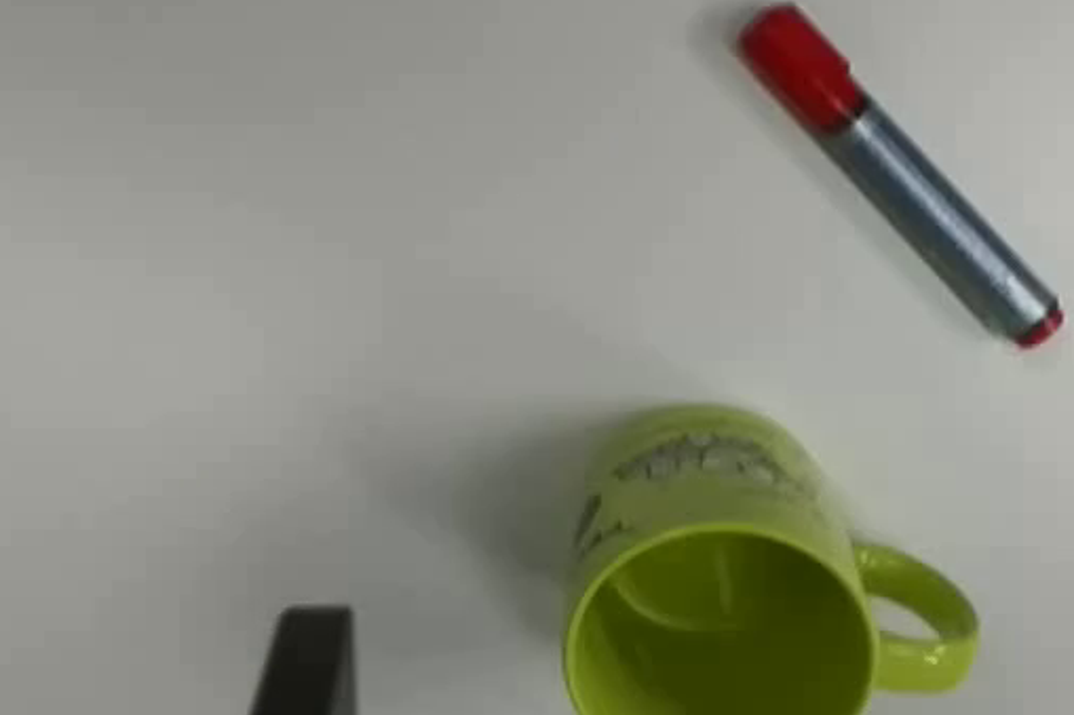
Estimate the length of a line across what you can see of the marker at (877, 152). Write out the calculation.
True span ≈ 12.7 cm
Edge pixels: (754, 17), (1046, 338)
Span in the image = √((1046 − 754)² + (338 − 17)²) = 434 px
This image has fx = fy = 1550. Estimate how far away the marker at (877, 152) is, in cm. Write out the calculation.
Depth = focal length × true span ÷ span in the image = 1550 × 12.7 ÷ 434 = 45.4 cm
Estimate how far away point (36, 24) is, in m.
0.463
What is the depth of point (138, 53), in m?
0.463
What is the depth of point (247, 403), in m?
0.504
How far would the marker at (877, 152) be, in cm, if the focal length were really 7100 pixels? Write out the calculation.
Depth = focal length × true span ÷ span in the image = 7100 × 12.7 ÷ 434 = 207.8 cm
